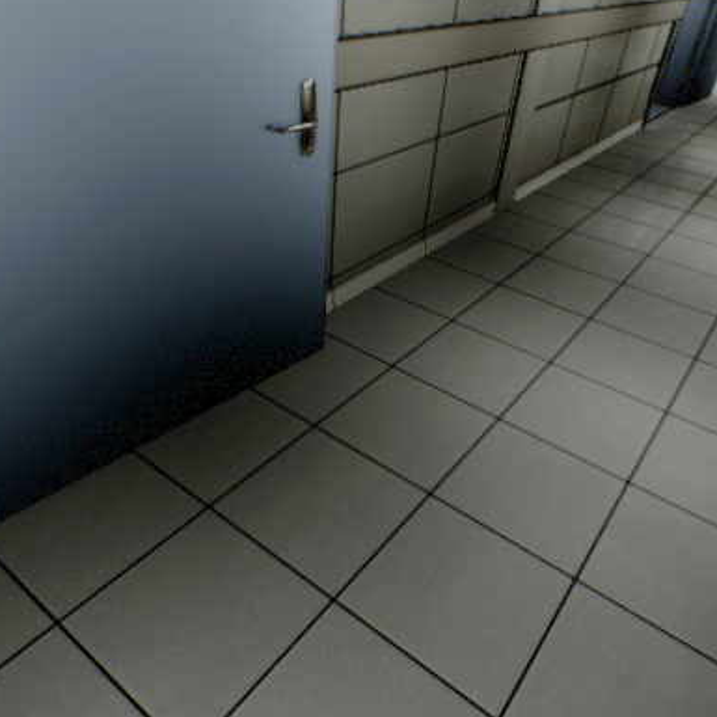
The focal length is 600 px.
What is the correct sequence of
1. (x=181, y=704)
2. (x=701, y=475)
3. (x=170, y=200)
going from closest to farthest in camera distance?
(x=181, y=704) < (x=170, y=200) < (x=701, y=475)

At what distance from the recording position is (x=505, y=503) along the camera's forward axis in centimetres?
193

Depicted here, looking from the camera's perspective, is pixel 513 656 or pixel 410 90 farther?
pixel 410 90

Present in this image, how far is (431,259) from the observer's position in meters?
3.37

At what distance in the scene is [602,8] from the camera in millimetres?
3983

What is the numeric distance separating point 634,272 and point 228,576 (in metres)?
2.85

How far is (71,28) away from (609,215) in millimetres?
3683

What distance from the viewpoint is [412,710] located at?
1.39 meters

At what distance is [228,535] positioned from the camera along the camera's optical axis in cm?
176

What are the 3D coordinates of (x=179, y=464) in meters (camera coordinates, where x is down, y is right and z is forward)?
(0.36, -0.59, 1.98)

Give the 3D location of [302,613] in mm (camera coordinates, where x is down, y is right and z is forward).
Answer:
(684, -148, 1574)

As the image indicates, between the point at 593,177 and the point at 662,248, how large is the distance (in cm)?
129

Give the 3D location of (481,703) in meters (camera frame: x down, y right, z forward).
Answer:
(0.83, 0.30, 1.41)

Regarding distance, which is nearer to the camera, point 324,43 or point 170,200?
point 170,200

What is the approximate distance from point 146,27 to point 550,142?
3.57 metres

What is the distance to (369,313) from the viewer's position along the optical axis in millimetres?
2849

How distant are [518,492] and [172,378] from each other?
3.97 feet

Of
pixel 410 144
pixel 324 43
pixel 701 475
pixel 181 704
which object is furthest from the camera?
pixel 410 144

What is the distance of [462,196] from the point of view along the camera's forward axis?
354 centimetres

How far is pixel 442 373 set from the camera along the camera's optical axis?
250 centimetres

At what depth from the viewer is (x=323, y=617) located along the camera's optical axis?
5.14ft

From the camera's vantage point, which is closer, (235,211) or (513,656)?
(513,656)

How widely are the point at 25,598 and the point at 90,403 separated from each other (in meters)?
0.55
